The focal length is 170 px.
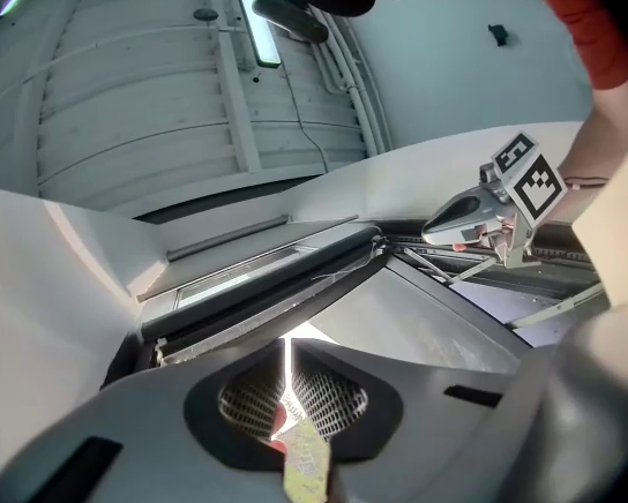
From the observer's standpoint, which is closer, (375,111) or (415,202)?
(415,202)

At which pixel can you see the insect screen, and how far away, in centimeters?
(261, 293), 34.3 centimeters

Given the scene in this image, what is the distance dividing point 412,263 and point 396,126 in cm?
194.0

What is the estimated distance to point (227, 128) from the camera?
3.716ft

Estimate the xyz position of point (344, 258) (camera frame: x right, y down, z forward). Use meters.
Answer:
(0.079, 0.019, 0.451)

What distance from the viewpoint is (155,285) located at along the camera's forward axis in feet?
1.272

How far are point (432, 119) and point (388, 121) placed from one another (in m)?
0.511

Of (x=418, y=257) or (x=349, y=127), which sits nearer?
(x=418, y=257)

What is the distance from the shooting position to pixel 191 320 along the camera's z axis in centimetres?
26.7

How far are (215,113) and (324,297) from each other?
5.202ft

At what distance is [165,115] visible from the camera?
0.829m

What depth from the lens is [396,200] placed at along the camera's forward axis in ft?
1.829

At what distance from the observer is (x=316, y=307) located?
410 mm

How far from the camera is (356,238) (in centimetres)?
51.6

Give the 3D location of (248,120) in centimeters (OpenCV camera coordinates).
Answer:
(-45.3, -96.2, 104.5)

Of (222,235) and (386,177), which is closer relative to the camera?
(386,177)

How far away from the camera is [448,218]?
22.6cm

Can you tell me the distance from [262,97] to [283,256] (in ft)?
4.810
